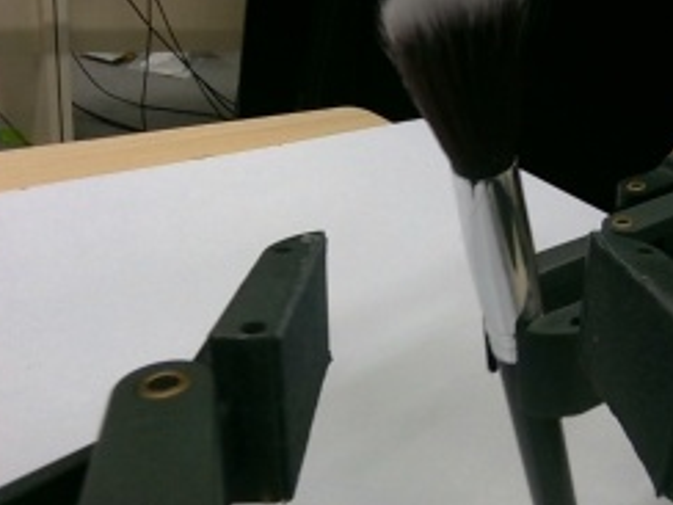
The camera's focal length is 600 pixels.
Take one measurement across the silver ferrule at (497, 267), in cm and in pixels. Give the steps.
Real span ≈ 1.2 cm
Edge pixels: (473, 272), (532, 261)
Apparent span = √((532 − 473)² + (272 − 261)²) = 60 px
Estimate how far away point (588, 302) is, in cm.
10.7
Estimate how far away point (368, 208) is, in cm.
46.0
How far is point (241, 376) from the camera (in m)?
0.072
